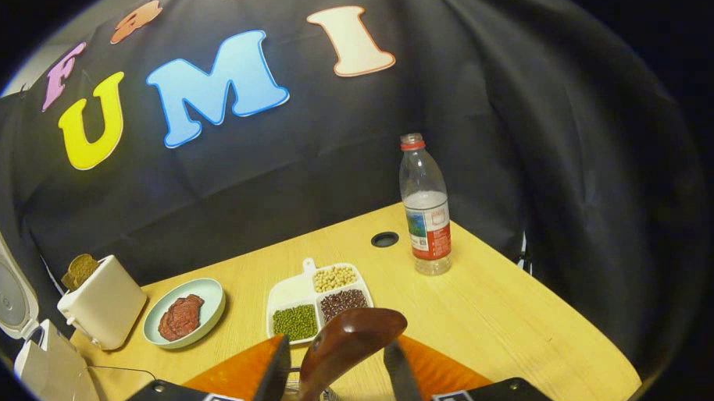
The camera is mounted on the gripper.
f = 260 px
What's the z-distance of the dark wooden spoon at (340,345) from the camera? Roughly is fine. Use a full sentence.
Looking through the camera, the dark wooden spoon at (340,345) is about 8cm away.
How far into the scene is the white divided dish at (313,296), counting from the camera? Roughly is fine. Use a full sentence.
The distance between the lens and the white divided dish at (313,296) is 35cm.
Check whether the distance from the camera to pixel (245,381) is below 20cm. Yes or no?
yes
